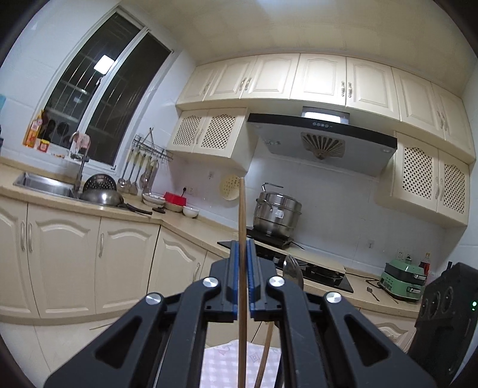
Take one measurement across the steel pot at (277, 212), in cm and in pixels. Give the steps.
True size ~ 27.3 cm
Edge pixels: (256, 203), (298, 220)
Apparent size = sqrt((298 - 256)**2 + (220 - 203)**2) = 45 px
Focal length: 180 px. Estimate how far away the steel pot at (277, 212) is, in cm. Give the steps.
Depth = focal length * true size / apparent size = 180 * 27.3 / 45 = 109.2 cm
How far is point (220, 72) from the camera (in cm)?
137.3
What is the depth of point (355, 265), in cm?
106.7
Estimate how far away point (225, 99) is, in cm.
128.1
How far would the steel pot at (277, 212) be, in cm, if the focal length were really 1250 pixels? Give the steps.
Depth = focal length * true size / apparent size = 1250 * 27.3 / 45 = 758.3 cm
